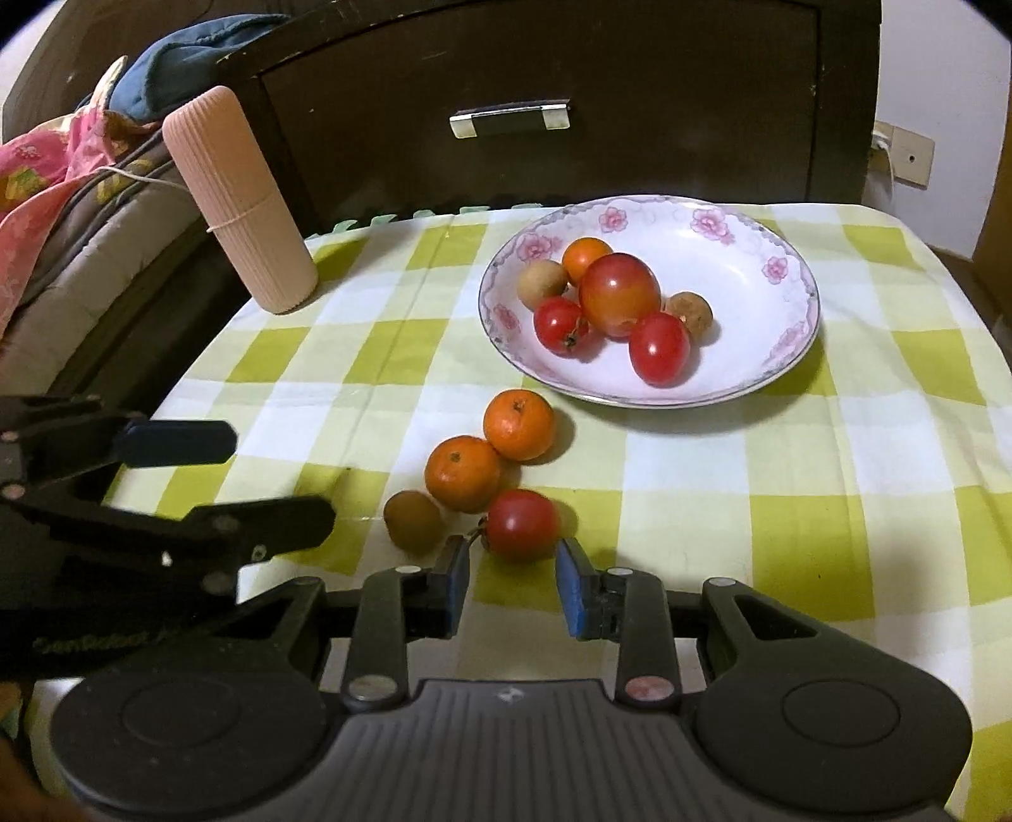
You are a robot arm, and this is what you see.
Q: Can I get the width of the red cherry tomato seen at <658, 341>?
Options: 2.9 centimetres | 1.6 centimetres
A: 2.9 centimetres
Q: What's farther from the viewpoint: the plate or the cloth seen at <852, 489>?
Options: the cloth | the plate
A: the plate
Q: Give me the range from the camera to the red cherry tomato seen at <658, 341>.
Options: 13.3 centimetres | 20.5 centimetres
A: 20.5 centimetres
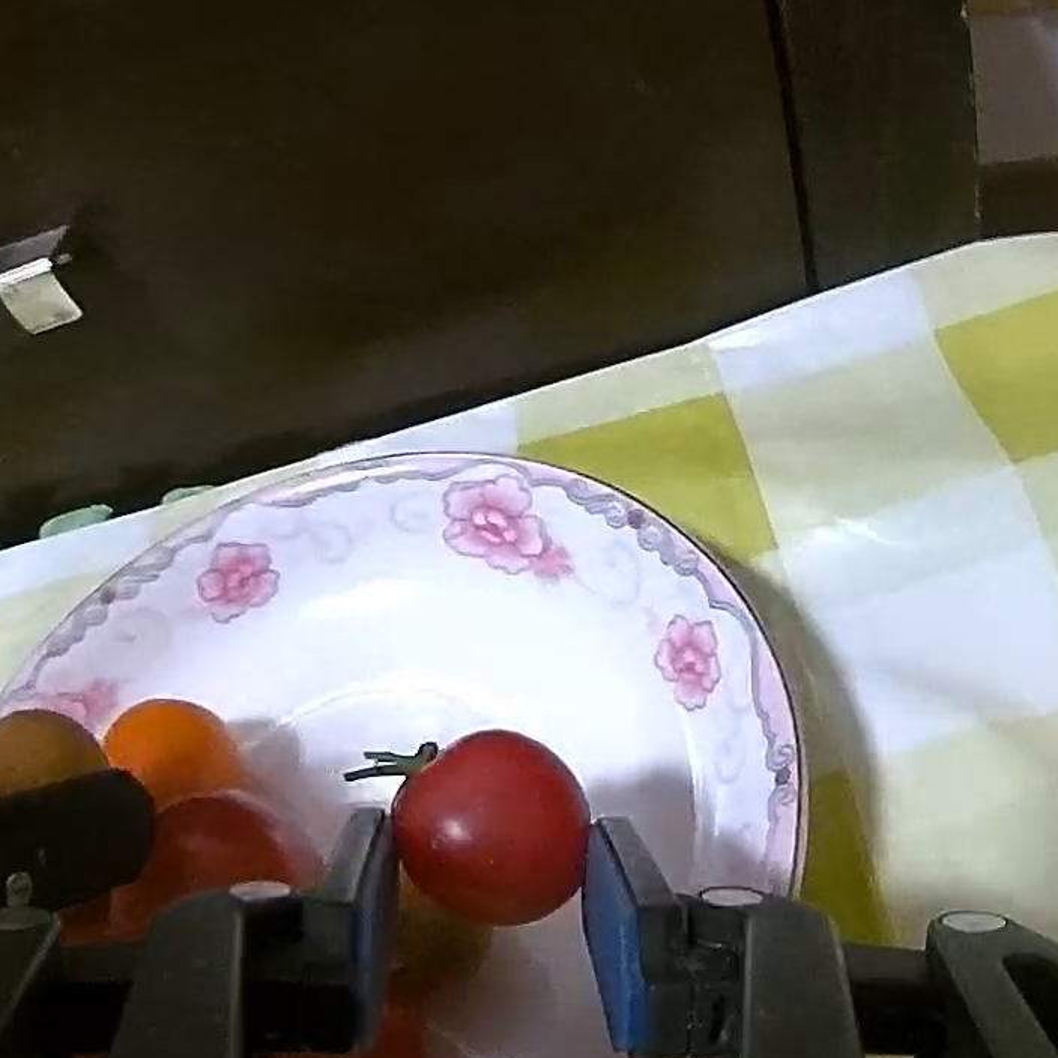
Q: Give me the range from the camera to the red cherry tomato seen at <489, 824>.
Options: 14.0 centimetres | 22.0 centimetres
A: 14.0 centimetres
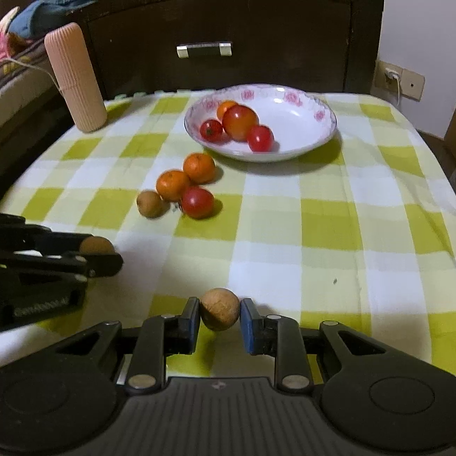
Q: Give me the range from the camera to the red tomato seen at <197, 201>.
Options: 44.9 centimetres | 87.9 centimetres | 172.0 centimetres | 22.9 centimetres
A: 22.9 centimetres
